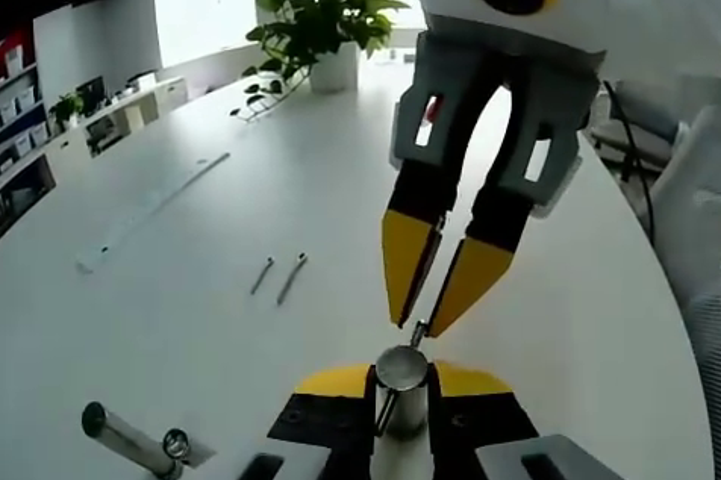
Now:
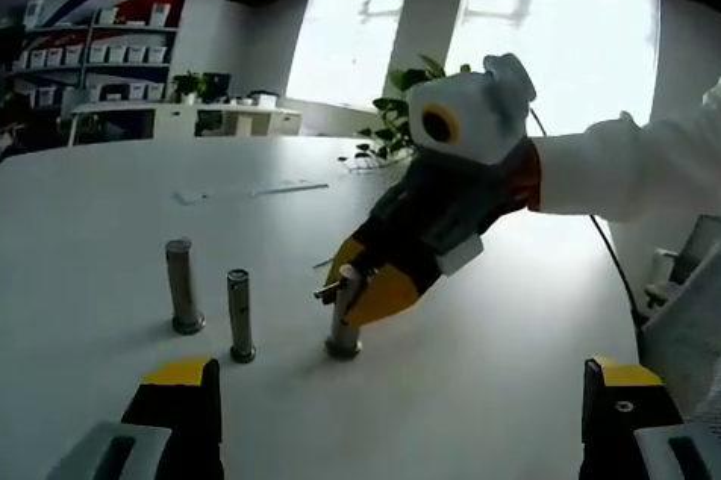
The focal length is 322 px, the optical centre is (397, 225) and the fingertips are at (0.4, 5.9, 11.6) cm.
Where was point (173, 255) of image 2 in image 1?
[95, 427]
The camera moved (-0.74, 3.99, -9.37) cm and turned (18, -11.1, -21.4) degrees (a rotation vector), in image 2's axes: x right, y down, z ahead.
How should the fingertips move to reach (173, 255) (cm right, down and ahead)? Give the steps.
Match in image 1: (95, 427)
Lens distortion: too large to triangulate
Depth ≈ 16.5 cm
Right of the camera ≈ -14.0 cm
Down from the camera ≈ 1.9 cm
From the fingertips = (right, down, depth) - fingertips = (-14.0, 1.9, 16.5) - (0.4, 5.9, 11.6) = (-14.4, -4.0, 4.9) cm
Between the fingers? no
